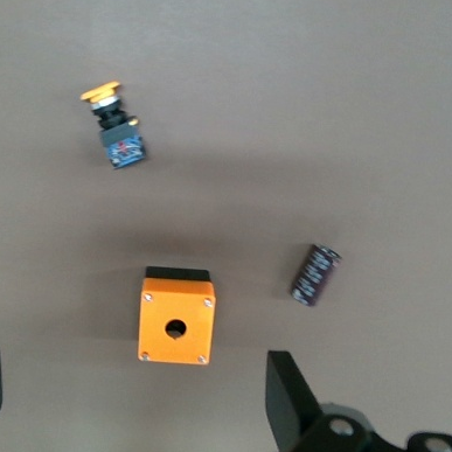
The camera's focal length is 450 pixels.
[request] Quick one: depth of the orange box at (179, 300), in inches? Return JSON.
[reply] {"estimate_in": 17.6}
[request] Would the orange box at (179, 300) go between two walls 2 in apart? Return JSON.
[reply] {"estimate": false}
